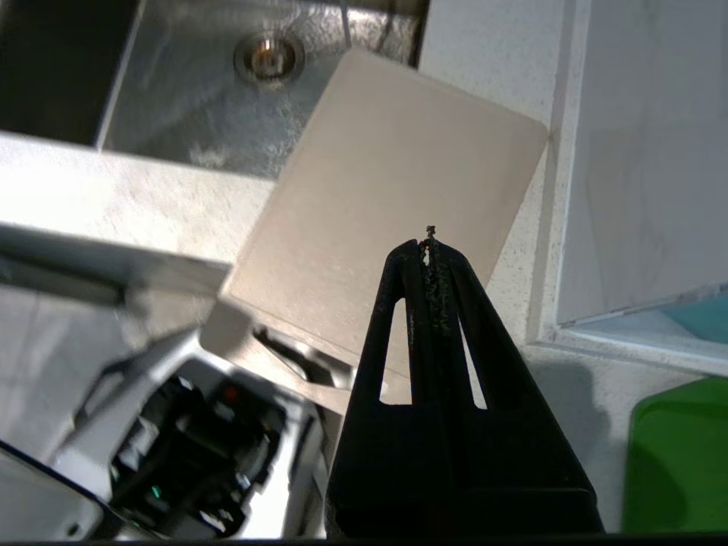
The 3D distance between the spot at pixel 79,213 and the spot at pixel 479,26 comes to 0.51 m.
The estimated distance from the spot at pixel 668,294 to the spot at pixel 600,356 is 0.26 m.
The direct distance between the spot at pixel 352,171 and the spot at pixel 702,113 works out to 0.35 m.
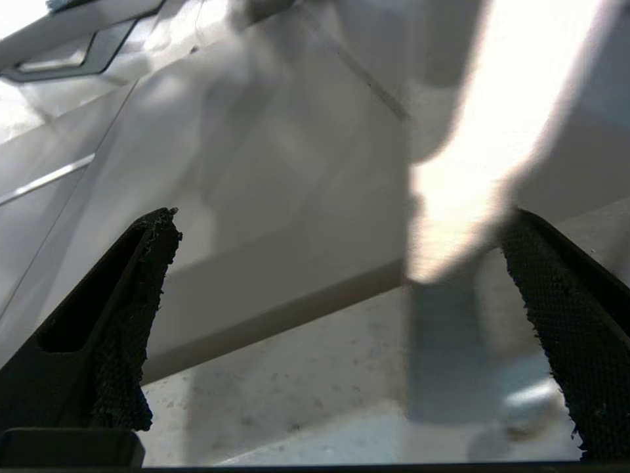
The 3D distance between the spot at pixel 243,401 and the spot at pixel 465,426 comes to 0.07 m.
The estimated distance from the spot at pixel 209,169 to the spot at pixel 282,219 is 0.12 m.
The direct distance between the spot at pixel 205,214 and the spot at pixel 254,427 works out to 0.18 m.
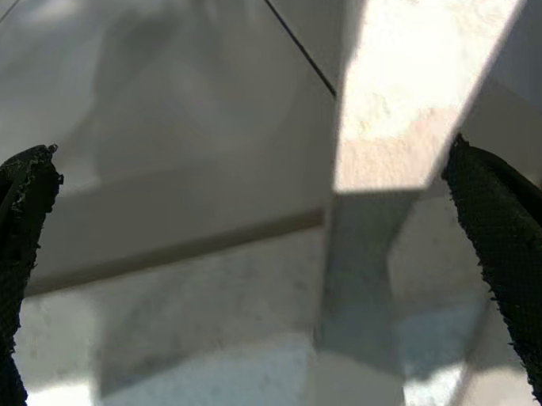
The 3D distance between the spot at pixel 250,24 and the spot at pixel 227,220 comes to 0.25 m.
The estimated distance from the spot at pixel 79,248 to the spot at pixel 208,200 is 0.06 m.
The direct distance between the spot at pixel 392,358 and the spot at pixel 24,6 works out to 0.68 m.
